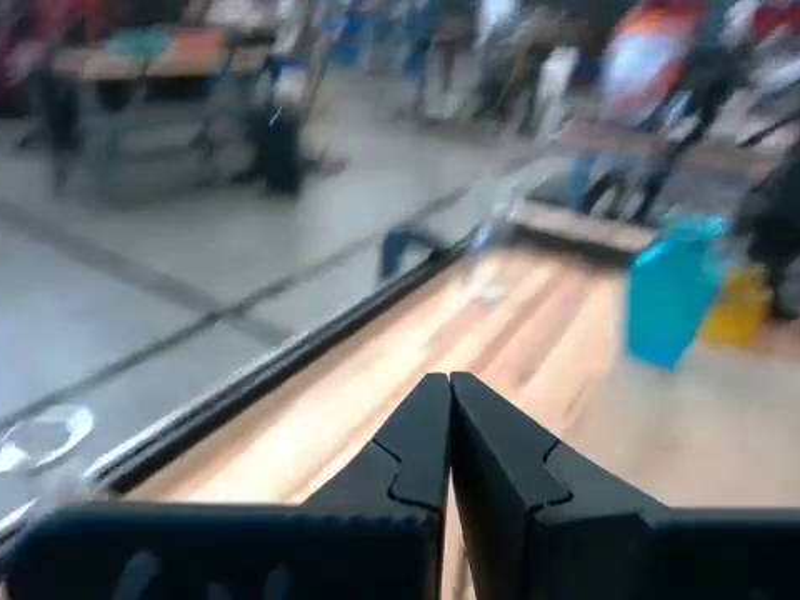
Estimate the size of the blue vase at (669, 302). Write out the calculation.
True size ≈ 13.0 cm
Endpoints: (657, 365), (686, 218)
Size in the image = √((686 - 657)² + (365 - 218)²) = 150 px
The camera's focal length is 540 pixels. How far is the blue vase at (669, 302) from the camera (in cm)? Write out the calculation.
Distance = focal length · true size / size in the image = 540 · 13.0 / 150 = 46.8 cm
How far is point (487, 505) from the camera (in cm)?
7.7
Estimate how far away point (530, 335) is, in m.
0.592
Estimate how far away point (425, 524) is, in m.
0.035
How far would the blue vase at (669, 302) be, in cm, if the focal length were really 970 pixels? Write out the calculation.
Distance = focal length · true size / size in the image = 970 · 13.0 / 150 = 84.1 cm
